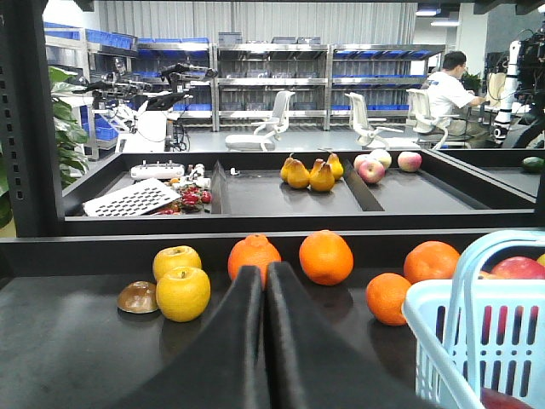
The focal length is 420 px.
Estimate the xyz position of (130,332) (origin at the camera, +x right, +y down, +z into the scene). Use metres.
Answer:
(-0.189, 0.209, 0.608)

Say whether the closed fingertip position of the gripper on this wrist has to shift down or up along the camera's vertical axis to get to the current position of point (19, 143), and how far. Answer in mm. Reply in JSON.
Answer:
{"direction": "up", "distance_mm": 105}

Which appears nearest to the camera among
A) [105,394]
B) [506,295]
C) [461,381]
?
[461,381]

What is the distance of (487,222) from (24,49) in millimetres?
970

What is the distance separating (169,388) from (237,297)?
33 mm

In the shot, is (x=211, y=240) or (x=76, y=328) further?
(x=211, y=240)

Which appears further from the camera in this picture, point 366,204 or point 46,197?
point 366,204

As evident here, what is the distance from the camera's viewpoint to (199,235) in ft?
2.60

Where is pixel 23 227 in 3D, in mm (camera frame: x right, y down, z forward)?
(-440, 76, 782)

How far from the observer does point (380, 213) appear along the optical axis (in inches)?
36.11

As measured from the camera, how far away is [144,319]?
2.092ft

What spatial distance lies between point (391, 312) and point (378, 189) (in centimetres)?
76.8

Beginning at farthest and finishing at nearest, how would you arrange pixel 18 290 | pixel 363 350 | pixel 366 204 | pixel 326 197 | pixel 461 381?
pixel 326 197
pixel 366 204
pixel 18 290
pixel 363 350
pixel 461 381

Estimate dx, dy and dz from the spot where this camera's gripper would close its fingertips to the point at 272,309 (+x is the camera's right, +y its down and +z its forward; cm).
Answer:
(0.2, -0.3, -2.7)

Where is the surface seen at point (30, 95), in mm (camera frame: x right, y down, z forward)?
(-409, -161, 748)

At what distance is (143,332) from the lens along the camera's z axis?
0.61m

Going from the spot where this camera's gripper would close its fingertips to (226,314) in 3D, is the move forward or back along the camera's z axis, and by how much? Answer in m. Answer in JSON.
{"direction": "back", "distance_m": 0.034}

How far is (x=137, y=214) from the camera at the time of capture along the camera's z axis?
102.3 cm

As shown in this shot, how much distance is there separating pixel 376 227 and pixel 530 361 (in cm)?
46.8

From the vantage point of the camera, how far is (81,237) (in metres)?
0.77

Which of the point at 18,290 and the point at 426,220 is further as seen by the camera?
the point at 426,220

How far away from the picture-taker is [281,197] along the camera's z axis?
1254 millimetres

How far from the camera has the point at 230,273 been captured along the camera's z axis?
714 millimetres

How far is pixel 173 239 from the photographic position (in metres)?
0.78

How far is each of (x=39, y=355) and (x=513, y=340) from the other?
57.1cm

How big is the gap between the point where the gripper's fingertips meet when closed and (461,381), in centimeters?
26.2

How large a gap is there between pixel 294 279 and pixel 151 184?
1129 mm
